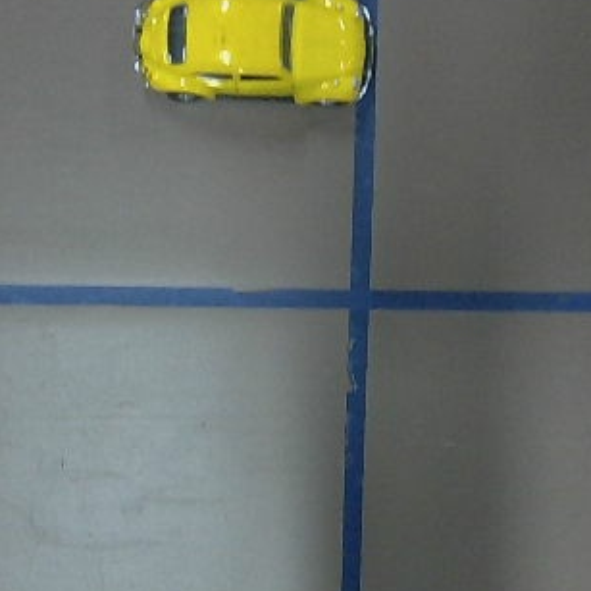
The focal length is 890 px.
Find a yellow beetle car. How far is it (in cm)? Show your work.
Location: (206, 45)
Endpoints: (133, 44), (374, 48)
Apparent size = sqrt((374 - 133)^2 + (48 - 44)^2) = 241 px
Real size ≈ 11.4 cm
Depth = focal length * real size / apparent size = 890 * 11.4 / 241 = 42.1 cm
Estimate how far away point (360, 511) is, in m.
0.471
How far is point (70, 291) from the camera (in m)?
0.453
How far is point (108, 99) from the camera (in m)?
0.440
